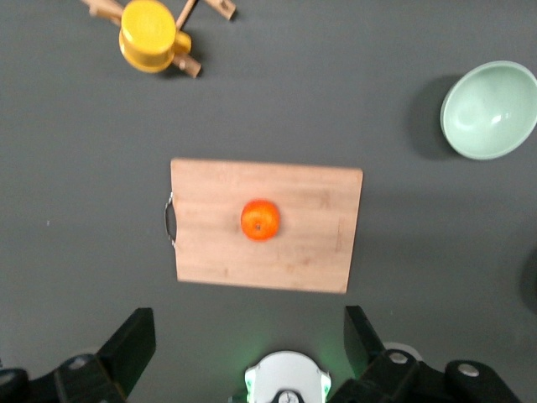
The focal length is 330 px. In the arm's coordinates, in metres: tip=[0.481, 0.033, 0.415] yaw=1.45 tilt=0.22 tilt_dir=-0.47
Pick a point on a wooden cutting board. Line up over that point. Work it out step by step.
Wooden cutting board: at (306, 258)
Spot straight below the gripper: (283, 171)
Offset right in the picture ≈ 0.043 m
Offset up in the picture ≈ -0.164 m
Picture right, in the arm's axes = (cos(yaw), sin(yaw)) = (cos(1.45), sin(1.45)) = (0.121, 0.993)
Picture up, in the arm's axes = (-sin(yaw), cos(yaw)) = (-0.993, 0.121)
Move = offset right * picture right + offset up * picture up = 0.043 * (0.121, 0.993) + (-0.164) * (-0.993, 0.121) = (0.168, 0.023) m
Target = tip + move = (0.481, 0.033) + (0.168, 0.023) = (0.649, 0.056) m
Length of the move = sqrt(0.168^2 + 0.023^2) = 0.170 m
Lined up already (within 0.02 m)? 0.170 >= 0.02, so no
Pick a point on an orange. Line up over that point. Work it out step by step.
Orange: at (260, 217)
Spot straight below the gripper: (283, 171)
Offset right in the picture ≈ -0.034 m
Offset up in the picture ≈ -0.066 m
Picture right, in the arm's axes = (cos(yaw), sin(yaw)) = (cos(1.45), sin(1.45)) = (0.121, 0.993)
Picture up, in the arm's axes = (-sin(yaw), cos(yaw)) = (-0.993, 0.121)
Move = offset right * picture right + offset up * picture up = -0.034 * (0.121, 0.993) + (-0.066) * (-0.993, 0.121) = (0.061, -0.042) m
Target = tip + move = (0.481, 0.033) + (0.061, -0.042) = (0.542, -0.009) m
Length of the move = sqrt(0.061^2 + (-0.042)^2) = 0.074 m
Lined up already (within 0.02 m)? 0.074 >= 0.02, so no
